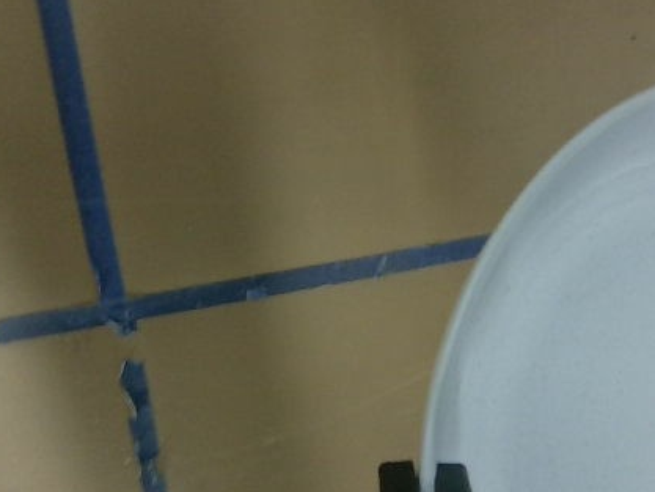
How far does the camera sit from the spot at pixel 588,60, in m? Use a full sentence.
The distance between the lens and the spot at pixel 588,60 is 0.290 metres.
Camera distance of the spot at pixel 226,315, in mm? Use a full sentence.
The spot at pixel 226,315 sits 293 millimetres from the camera.
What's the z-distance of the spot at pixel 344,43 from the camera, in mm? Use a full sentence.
The spot at pixel 344,43 is at a depth of 268 millimetres.
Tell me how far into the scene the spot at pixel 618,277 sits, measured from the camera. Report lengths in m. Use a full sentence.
Measured from the camera, the spot at pixel 618,277 is 0.184 metres away.
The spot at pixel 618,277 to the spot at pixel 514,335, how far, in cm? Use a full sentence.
The real-world distance between the spot at pixel 618,277 and the spot at pixel 514,335 is approximately 3.1 centimetres.
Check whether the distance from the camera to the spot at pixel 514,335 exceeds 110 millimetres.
Yep.
